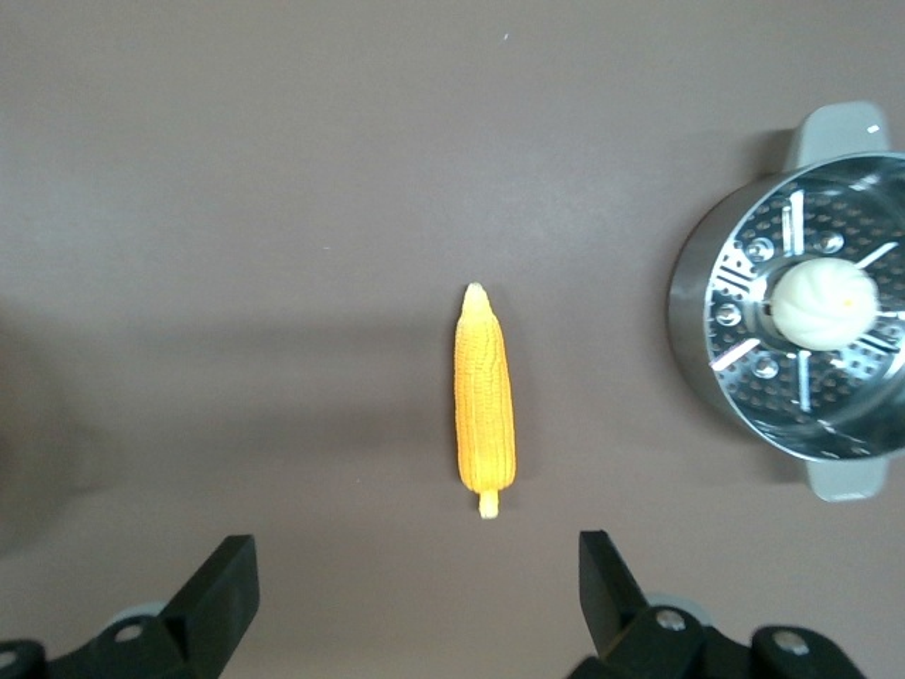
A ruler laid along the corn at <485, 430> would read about 0.207 m.
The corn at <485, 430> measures 0.046 m across.
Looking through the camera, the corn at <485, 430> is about 0.456 m away.
